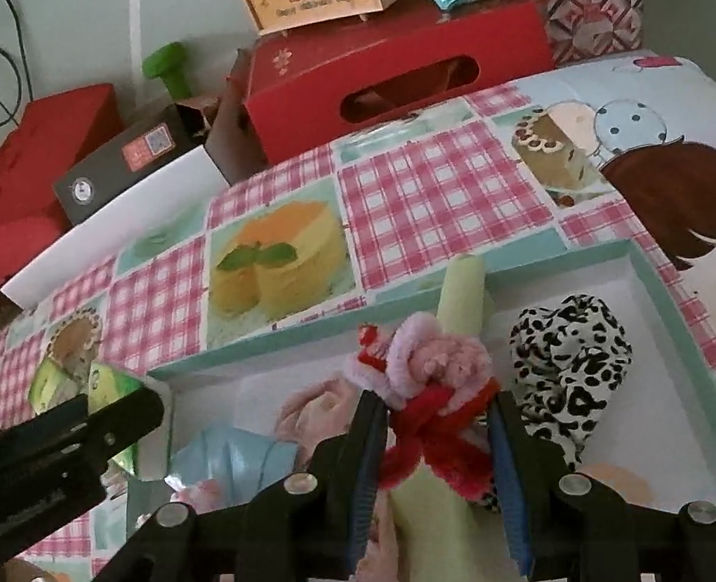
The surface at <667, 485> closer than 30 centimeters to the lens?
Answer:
Yes
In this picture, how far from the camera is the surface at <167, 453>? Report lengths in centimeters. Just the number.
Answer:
17.9
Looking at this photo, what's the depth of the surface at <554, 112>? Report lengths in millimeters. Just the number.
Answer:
284
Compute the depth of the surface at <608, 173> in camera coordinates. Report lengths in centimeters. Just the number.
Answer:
23.4
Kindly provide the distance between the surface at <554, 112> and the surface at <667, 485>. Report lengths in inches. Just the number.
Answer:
10.6
